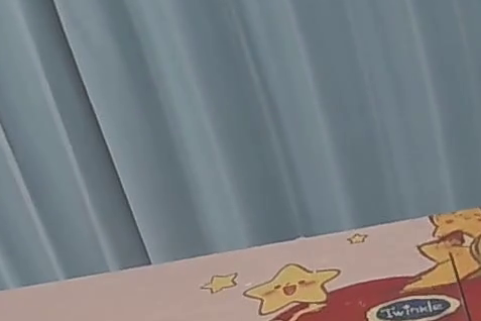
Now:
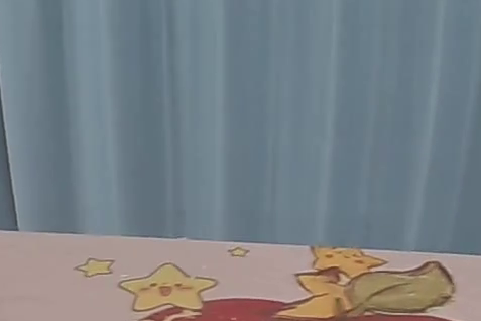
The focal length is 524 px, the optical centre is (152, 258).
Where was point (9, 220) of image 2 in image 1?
[142, 259]
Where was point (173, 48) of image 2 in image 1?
[258, 59]
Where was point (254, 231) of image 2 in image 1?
[381, 216]
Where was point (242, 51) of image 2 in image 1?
[324, 43]
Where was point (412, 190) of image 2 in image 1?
out of view
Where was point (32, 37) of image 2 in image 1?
[123, 84]
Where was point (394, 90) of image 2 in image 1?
out of view
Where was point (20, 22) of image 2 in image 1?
[108, 73]
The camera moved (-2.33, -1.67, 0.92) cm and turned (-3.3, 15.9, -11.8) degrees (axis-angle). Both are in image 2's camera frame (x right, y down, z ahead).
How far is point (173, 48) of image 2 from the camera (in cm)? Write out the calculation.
Same point in image 1: (258, 59)
Lens distortion: too large to triangulate
Depth by eye ≈ 94.1 cm
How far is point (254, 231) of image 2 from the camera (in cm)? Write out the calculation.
Same point in image 1: (381, 216)
Lens distortion: too large to triangulate
Depth by eye ≈ 105.6 cm
